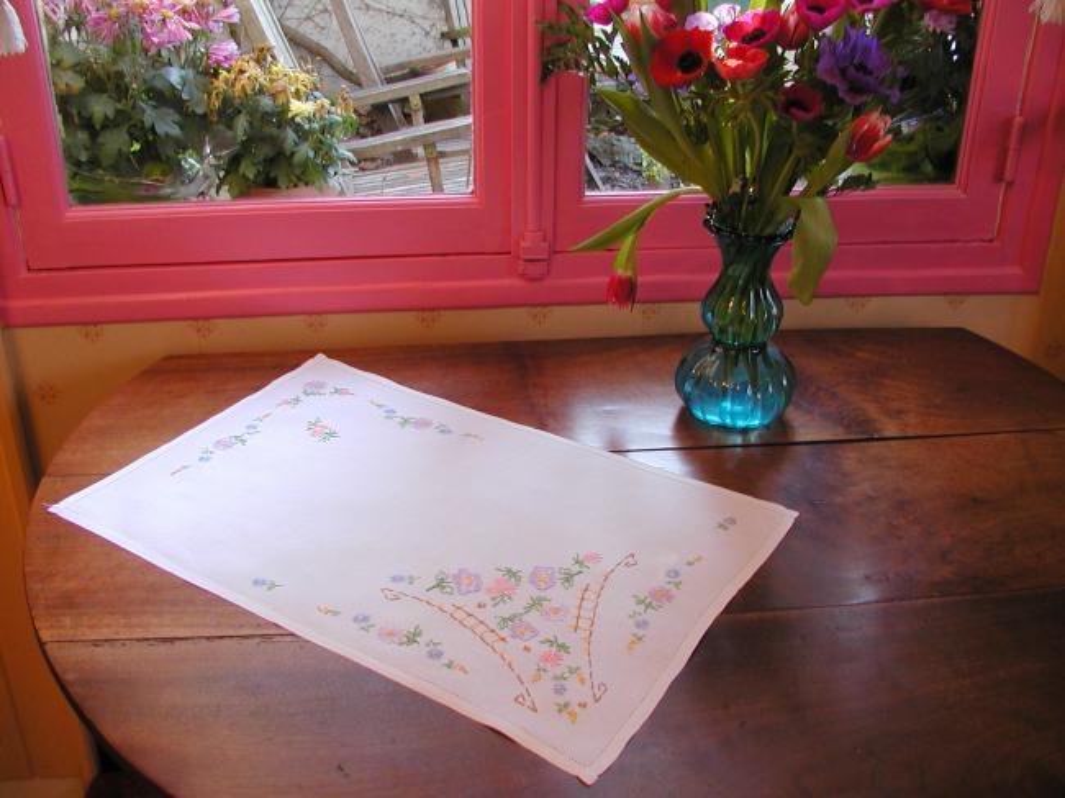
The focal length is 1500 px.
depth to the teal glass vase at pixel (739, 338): 4.8ft.
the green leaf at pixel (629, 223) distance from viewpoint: 4.7ft.
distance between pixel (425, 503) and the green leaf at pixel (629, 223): 1.1ft.
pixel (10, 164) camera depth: 5.1ft.
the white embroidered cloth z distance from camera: 4.2ft.
